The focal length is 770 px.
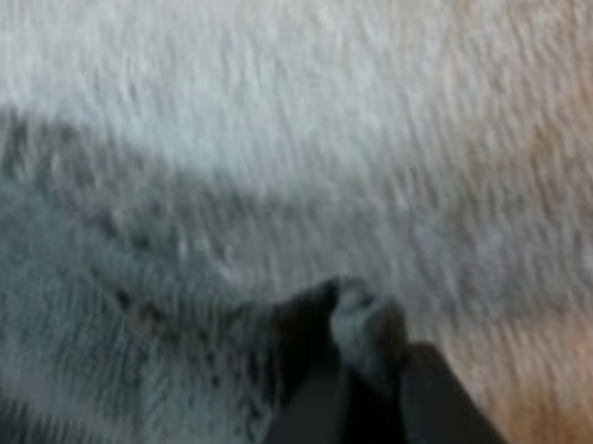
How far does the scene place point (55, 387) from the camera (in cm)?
15.8

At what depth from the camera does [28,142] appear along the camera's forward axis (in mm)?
156

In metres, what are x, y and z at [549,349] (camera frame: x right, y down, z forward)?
(0.045, 0.023, 0.137)

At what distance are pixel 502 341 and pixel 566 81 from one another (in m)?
0.047

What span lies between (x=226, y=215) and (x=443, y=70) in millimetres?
49

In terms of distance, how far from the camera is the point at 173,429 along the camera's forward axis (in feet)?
0.492

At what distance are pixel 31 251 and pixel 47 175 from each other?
1.5cm

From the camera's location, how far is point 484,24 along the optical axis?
0.128 meters

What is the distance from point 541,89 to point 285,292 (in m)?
0.059

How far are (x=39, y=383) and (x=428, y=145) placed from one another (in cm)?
9.0

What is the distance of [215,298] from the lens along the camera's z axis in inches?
5.58

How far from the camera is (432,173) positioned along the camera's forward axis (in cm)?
13.6

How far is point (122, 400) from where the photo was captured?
155 mm

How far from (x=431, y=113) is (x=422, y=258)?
26 mm

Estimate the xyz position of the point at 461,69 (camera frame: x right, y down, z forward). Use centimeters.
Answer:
(2.8, -2.6, 13.1)

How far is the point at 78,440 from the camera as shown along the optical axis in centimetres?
15.9

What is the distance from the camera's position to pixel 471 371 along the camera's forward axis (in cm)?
14.1

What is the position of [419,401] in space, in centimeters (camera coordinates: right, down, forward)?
(1.4, 2.0, 8.6)
